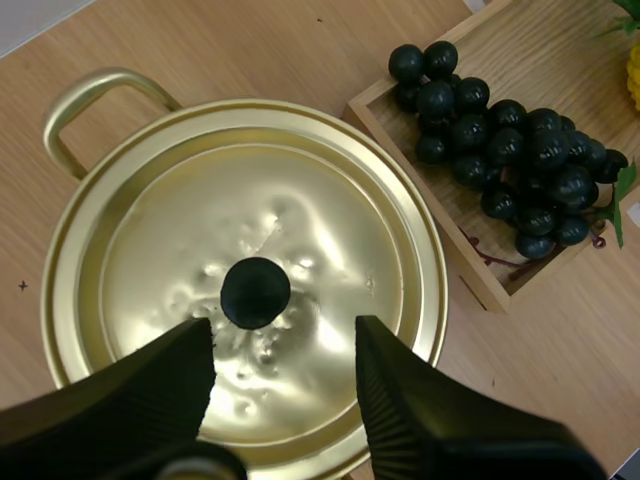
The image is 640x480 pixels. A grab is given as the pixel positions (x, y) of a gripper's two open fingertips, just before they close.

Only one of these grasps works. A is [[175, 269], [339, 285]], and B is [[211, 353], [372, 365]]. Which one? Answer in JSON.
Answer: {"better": "A", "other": "misses"}

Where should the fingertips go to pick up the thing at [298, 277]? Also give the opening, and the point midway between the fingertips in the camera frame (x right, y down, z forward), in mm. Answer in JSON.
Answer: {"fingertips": [[201, 311], [315, 298]], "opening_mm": 47, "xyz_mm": [-28, 28, 162]}

